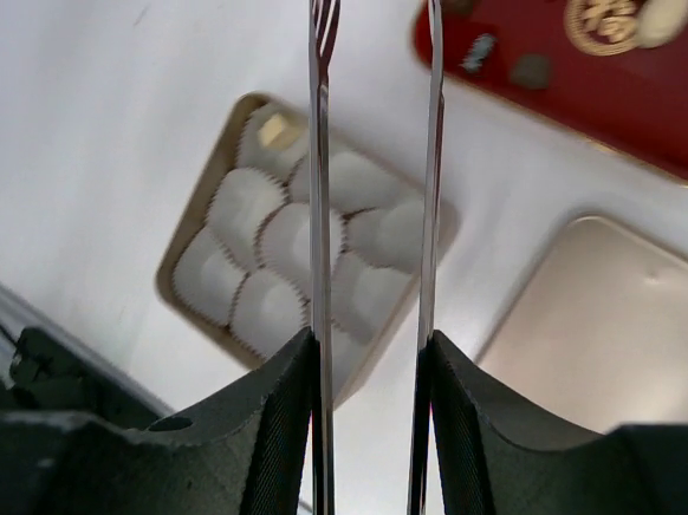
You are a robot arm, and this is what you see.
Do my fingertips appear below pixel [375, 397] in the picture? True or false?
false
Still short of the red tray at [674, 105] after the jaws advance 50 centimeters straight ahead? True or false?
false
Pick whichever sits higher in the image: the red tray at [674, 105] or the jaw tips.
the red tray at [674, 105]
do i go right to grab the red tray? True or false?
true
